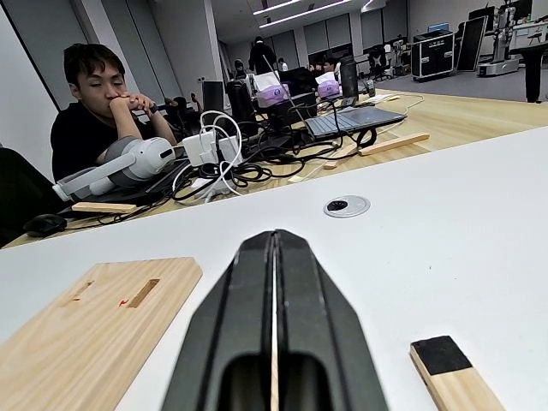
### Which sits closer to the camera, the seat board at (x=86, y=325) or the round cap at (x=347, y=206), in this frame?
the seat board

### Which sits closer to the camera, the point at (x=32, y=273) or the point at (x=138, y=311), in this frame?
the point at (x=138, y=311)

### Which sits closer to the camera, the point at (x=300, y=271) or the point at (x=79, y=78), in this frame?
the point at (x=300, y=271)

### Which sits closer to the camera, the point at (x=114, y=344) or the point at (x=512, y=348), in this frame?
the point at (x=512, y=348)

